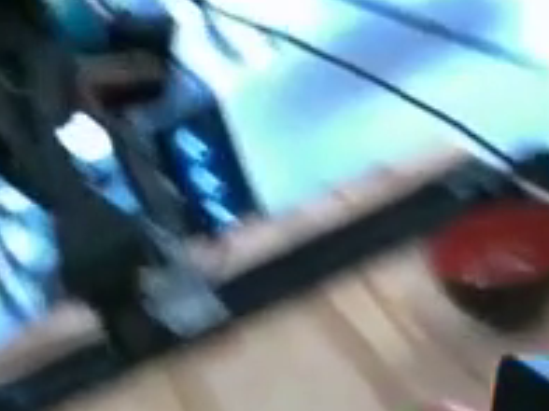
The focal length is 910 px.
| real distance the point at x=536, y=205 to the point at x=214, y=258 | 0.339 meters |
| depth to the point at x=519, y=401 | 0.108 meters |
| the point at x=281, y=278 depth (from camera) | 0.895 meters |
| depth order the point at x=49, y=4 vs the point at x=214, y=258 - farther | The point at x=214, y=258 |
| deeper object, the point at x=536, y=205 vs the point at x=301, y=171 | The point at x=301, y=171 |
